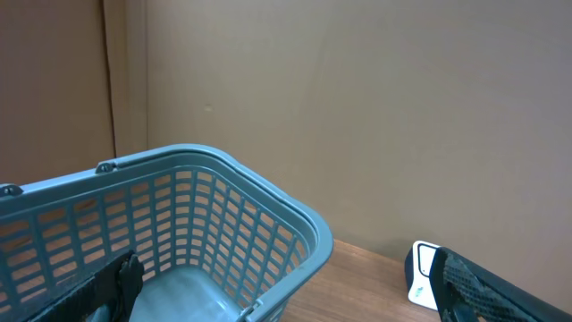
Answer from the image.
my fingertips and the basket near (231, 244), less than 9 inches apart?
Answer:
no
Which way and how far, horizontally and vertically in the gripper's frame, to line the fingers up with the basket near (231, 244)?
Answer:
3.6 inches to the left / 10.4 inches down
